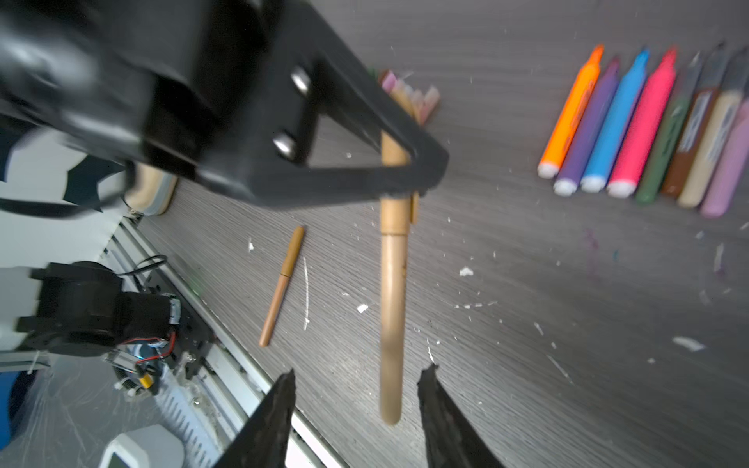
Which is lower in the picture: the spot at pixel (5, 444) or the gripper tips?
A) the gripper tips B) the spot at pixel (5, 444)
B)
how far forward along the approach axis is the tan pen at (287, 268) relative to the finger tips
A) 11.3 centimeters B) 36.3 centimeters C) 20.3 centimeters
C)
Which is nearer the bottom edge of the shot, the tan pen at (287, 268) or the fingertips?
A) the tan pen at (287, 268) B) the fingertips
B)
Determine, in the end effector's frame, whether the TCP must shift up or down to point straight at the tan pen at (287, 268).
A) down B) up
A)
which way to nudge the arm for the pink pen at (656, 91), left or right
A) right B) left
A)
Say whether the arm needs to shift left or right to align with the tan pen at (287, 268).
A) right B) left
B)
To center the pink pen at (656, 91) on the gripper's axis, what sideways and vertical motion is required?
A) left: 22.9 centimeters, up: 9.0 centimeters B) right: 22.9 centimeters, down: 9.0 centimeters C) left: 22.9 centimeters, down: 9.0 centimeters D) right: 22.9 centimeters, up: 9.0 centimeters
D)
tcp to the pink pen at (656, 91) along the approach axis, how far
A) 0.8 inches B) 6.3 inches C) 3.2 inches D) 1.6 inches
B)
